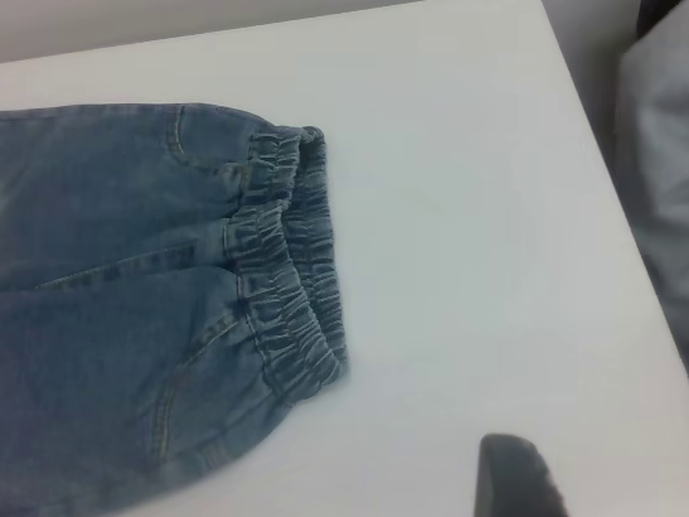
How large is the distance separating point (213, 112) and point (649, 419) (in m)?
0.399

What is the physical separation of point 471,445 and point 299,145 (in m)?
0.275

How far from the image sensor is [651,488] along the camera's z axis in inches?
16.70

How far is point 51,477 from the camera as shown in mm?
460

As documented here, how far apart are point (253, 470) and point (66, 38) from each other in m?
0.508

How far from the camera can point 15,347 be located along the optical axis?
51.8 centimetres

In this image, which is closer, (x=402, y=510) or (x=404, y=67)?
(x=402, y=510)

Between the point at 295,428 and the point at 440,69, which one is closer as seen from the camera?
the point at 295,428

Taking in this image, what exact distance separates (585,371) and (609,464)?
0.059 meters

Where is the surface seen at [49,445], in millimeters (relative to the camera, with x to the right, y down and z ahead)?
(-183, 116, 472)

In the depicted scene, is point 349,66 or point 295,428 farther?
point 349,66

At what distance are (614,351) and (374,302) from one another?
153 mm

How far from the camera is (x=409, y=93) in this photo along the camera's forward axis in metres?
0.628

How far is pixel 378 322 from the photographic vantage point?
504mm

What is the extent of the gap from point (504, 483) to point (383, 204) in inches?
18.24

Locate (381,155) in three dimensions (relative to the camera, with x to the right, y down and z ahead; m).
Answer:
(0.028, -0.079, 0.592)

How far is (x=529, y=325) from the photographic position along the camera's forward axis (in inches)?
19.36

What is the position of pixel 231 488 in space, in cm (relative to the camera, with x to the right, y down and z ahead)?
(-6.7, 13.6, 44.7)

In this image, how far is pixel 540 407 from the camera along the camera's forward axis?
45.8 centimetres

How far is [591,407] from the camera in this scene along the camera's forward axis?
17.93 inches

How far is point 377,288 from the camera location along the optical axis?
0.520 m
